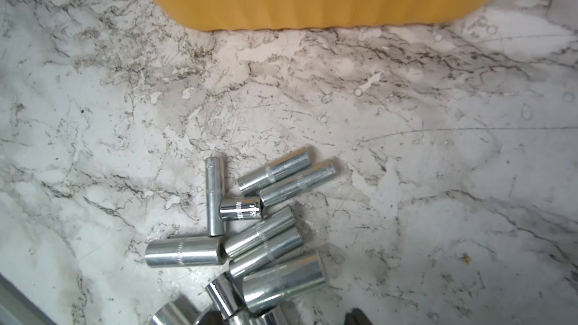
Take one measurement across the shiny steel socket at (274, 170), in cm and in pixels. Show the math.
Real size ≈ 4.9 cm
Opposite edges: (239, 188), (310, 154)
Apparent size = sqrt((310 - 239)^2 + (188 - 154)^2) = 79 px
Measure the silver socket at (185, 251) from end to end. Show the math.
Real size ≈ 4.8 cm
Opposite edges: (145, 253), (223, 250)
Apparent size = sqrt((223 - 145)^2 + (253 - 250)^2) = 78 px
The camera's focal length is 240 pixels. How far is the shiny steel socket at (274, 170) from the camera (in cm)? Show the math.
Depth = focal length * real size / apparent size = 240 * 4.9 / 79 = 14.9 cm
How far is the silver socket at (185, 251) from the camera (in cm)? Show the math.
Depth = focal length * real size / apparent size = 240 * 4.8 / 78 = 14.8 cm
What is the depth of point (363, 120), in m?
0.153
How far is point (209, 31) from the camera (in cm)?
17.1
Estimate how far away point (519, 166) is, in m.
0.137
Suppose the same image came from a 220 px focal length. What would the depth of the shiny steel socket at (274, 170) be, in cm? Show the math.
Depth = focal length * real size / apparent size = 220 * 4.9 / 79 = 13.6 cm
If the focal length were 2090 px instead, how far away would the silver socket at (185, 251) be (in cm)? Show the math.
Depth = focal length * real size / apparent size = 2090 * 4.8 / 78 = 128.6 cm
